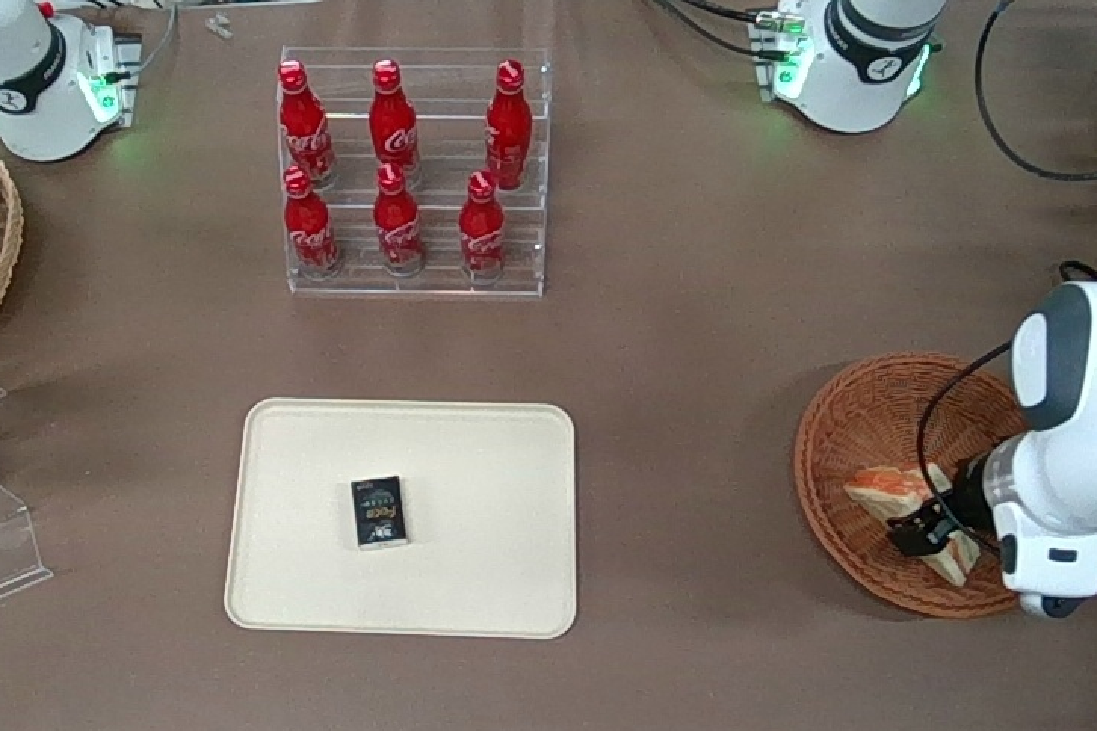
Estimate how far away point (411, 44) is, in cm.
133.1
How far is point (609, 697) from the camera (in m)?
1.009
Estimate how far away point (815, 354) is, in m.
1.141
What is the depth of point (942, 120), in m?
1.242
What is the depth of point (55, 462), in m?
1.134
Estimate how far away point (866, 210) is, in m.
1.209
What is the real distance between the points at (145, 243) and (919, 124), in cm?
97.6
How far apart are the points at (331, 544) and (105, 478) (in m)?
0.273
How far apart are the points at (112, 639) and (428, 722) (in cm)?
34.6
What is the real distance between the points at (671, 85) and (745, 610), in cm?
67.8
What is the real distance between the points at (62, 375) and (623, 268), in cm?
67.8
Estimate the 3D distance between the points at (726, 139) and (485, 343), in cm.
41.1
